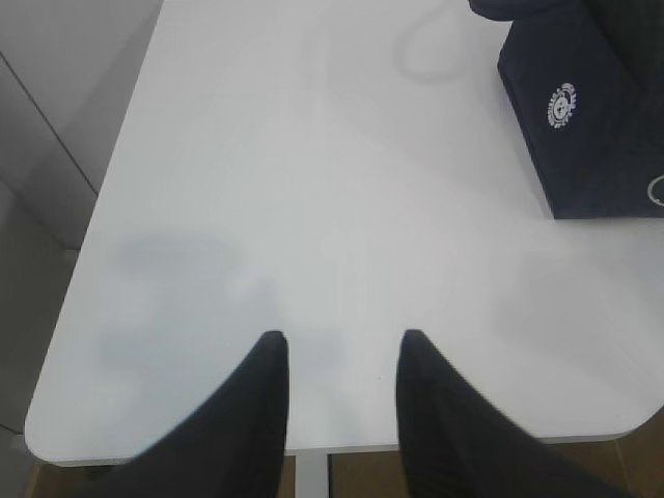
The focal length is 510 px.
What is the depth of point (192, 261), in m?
0.432
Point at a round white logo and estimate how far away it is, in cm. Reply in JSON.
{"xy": [563, 99], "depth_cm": 40.4}
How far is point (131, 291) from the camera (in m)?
0.420
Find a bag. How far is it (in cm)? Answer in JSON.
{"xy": [579, 64], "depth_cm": 38.0}
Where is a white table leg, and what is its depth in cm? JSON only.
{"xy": [309, 462], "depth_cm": 34.2}
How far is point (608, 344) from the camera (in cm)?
35.5
